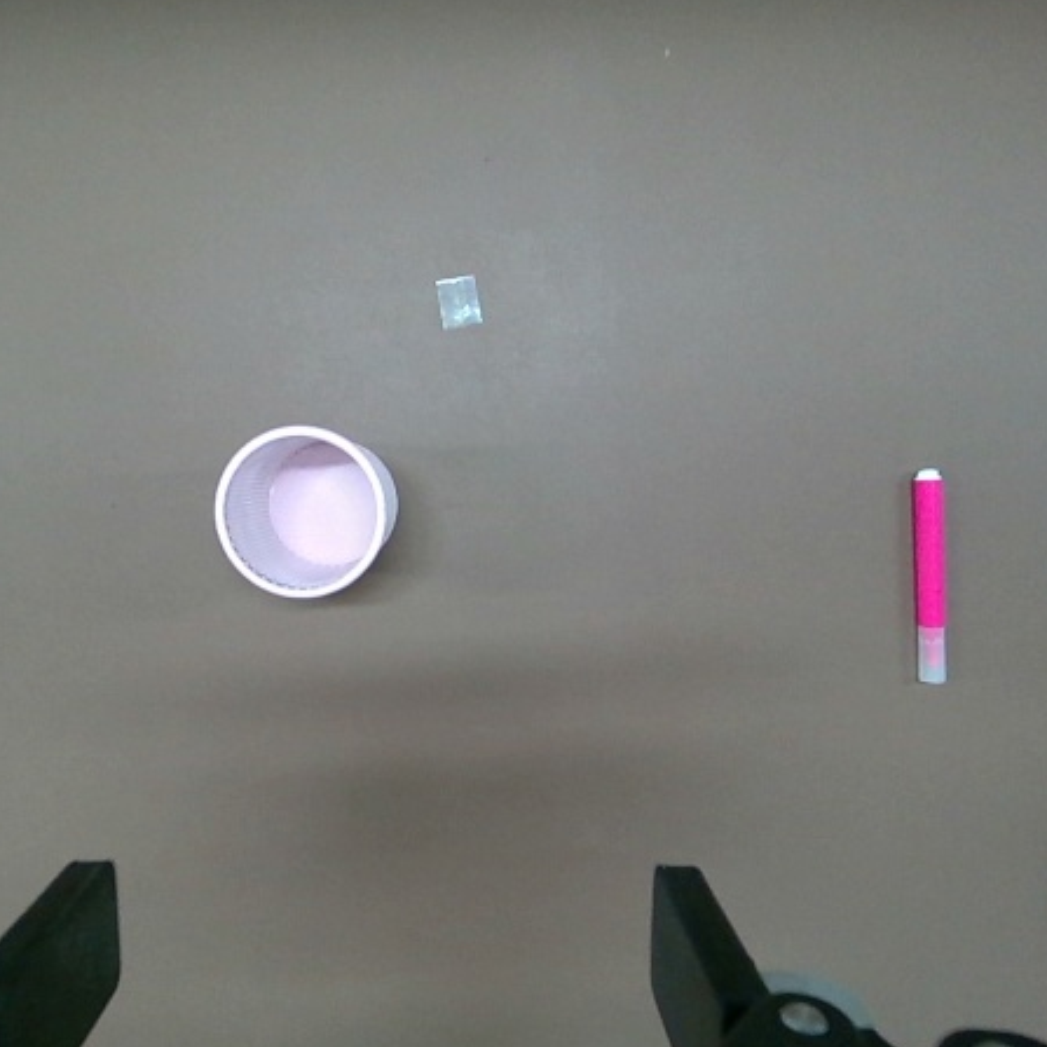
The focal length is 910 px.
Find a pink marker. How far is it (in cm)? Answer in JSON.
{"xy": [931, 553], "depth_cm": 54.2}
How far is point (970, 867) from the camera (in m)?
0.57
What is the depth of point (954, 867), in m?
0.57
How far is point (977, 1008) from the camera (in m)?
0.58
